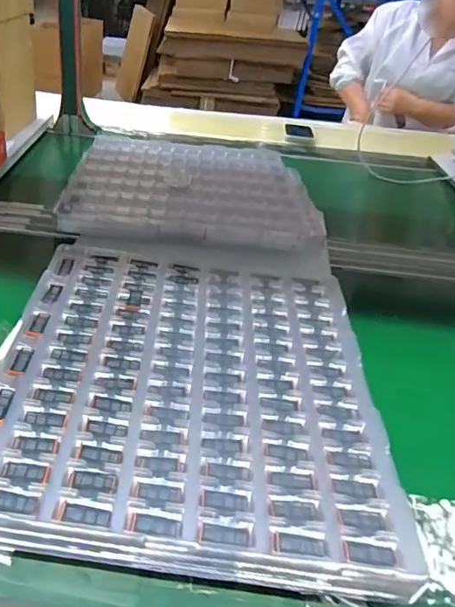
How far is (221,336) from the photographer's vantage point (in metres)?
0.58

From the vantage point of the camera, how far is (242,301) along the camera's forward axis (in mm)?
641

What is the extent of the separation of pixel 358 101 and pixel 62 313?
158.8 cm

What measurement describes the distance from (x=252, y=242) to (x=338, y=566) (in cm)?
45.6

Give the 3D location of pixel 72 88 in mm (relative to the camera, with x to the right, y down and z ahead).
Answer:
(-376, -519, 1132)

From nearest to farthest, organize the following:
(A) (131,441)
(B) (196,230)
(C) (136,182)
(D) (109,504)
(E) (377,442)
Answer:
(D) (109,504) → (A) (131,441) → (E) (377,442) → (B) (196,230) → (C) (136,182)

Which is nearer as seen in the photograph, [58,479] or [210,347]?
[58,479]

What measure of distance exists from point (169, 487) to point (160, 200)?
0.52 m

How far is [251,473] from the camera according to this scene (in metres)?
0.44

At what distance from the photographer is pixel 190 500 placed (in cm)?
41.4

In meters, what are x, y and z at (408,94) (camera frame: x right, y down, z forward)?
(0.584, -0.691, 1.698)

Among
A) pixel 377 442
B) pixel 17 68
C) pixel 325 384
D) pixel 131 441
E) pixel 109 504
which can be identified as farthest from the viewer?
pixel 17 68

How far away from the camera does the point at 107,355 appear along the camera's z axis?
1.728ft

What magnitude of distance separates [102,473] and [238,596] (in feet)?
0.48

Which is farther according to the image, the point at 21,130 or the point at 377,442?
the point at 21,130

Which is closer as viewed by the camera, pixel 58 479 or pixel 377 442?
pixel 58 479

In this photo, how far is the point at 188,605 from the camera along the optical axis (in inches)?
15.64

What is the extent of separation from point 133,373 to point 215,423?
10.0cm

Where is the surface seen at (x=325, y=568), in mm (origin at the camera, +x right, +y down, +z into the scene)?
(71, 200, 400)

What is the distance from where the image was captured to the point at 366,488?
0.46 metres

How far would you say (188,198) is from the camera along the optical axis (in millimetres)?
828

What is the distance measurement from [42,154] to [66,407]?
0.92 metres

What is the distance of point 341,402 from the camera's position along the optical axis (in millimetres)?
539
